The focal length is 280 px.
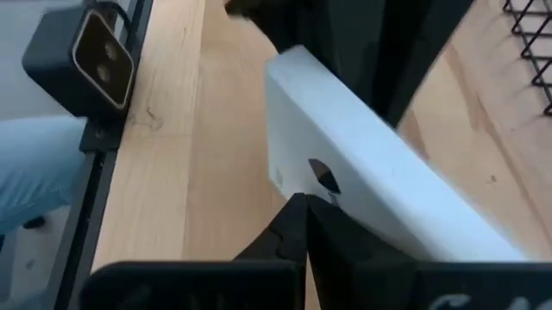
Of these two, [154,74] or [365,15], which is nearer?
[365,15]

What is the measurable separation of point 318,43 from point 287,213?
54 millimetres

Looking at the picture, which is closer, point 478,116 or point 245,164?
point 245,164

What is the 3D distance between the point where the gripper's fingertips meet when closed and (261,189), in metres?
0.053

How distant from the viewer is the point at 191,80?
7.66 inches

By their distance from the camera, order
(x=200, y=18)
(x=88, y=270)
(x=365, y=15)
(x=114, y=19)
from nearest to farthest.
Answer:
(x=365, y=15), (x=88, y=270), (x=114, y=19), (x=200, y=18)

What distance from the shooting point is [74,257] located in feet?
0.459

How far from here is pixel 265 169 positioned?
0.164m

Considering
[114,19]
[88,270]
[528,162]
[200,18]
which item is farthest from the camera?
[200,18]

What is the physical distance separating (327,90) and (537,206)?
0.159 m

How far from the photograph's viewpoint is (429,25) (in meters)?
0.092

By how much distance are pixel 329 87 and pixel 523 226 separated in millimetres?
149

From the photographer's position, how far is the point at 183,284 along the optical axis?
0.035 meters

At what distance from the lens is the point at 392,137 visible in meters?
0.072

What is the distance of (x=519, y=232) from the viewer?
149mm

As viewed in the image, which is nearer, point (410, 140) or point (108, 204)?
point (108, 204)

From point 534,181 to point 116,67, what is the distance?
0.847 ft

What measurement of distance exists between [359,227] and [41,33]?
17.4 centimetres

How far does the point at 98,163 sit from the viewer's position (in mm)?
167

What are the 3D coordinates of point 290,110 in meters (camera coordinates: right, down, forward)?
(0.004, -0.014, 0.087)

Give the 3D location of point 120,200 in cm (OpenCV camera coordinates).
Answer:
(-8.7, 2.4, 15.3)

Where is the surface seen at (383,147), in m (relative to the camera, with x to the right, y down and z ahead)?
(0.027, -0.002, 0.070)

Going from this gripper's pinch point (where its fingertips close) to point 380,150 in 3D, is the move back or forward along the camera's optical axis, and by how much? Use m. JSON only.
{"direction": "back", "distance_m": 0.040}

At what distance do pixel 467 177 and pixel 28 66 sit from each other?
23.9cm

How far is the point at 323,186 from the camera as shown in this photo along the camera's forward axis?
0.089 m

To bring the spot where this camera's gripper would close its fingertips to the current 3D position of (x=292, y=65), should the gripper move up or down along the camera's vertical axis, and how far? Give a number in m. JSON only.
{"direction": "up", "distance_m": 0.048}

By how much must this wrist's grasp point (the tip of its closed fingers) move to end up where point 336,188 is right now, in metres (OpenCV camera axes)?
(0.007, -0.009, -0.028)
